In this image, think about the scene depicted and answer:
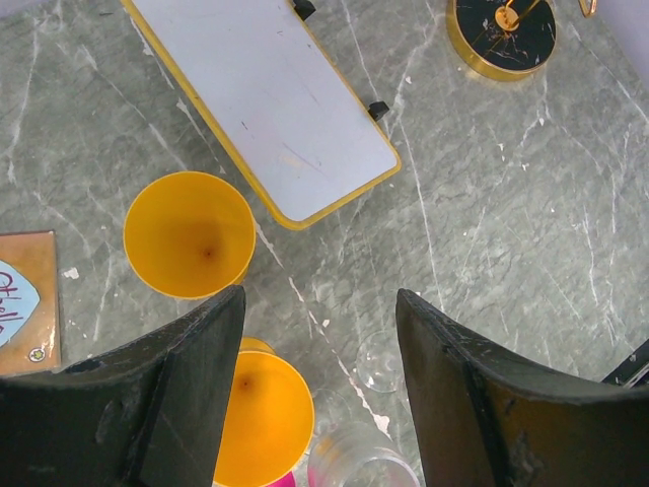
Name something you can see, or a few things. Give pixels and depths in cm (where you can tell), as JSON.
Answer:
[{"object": "clear cup", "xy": [360, 462]}, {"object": "yellow-framed whiteboard", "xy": [264, 101], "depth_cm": 34.2}]

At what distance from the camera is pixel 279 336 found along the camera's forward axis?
1.374 feet

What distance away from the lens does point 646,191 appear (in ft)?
1.811

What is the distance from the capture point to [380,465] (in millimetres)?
249

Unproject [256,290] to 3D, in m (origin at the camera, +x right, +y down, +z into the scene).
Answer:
(-0.071, 0.047, 0.420)

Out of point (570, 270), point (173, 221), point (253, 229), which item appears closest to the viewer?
point (253, 229)

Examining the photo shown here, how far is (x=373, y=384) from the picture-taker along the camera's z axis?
1.419ft

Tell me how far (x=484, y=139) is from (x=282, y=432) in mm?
424

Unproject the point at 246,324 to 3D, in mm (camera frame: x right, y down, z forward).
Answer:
(-80, 81, 413)

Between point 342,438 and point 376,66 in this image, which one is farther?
point 376,66

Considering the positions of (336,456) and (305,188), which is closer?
(336,456)

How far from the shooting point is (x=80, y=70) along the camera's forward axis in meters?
0.414

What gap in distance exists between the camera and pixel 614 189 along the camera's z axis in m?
0.540

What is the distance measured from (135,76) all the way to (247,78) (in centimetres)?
16.5

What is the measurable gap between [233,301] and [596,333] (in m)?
0.537

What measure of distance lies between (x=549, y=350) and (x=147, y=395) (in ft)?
1.717

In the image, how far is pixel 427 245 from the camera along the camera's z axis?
46.9 cm

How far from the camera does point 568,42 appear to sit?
560 mm
